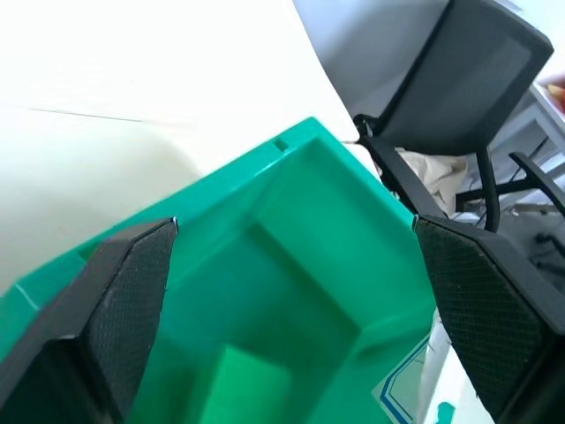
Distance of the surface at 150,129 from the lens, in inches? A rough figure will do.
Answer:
Depth: 11 in.
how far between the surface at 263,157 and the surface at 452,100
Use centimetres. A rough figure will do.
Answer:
Just about 83 cm.
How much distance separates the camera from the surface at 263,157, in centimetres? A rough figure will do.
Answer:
Somewhere near 17 cm.
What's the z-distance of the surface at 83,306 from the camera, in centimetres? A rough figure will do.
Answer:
6 cm, roughly.
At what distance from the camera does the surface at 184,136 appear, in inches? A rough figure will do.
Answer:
It's roughly 11 in from the lens.
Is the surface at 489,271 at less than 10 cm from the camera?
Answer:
yes
